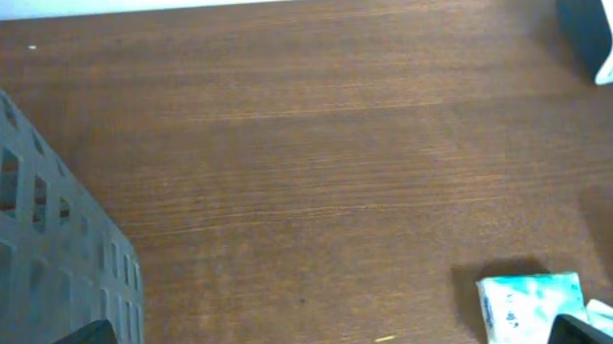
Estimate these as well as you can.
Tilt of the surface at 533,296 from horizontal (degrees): 9
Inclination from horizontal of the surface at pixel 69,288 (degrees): 81
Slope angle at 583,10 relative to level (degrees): 80
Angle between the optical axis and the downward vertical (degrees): 25
